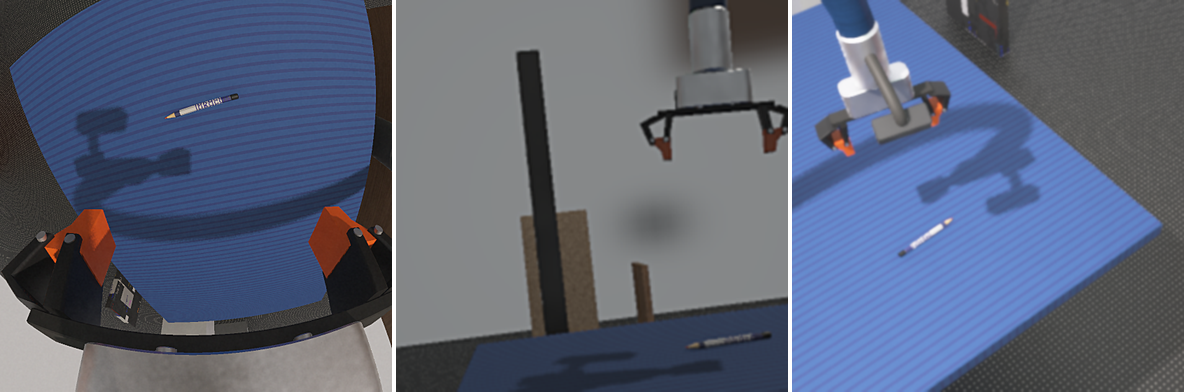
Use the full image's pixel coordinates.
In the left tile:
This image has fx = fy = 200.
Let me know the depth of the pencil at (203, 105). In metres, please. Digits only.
0.241
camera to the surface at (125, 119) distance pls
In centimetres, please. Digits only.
26.1
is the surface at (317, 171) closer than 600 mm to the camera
yes
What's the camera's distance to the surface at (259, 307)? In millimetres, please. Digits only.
570
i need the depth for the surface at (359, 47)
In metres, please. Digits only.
0.169
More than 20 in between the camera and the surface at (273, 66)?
no
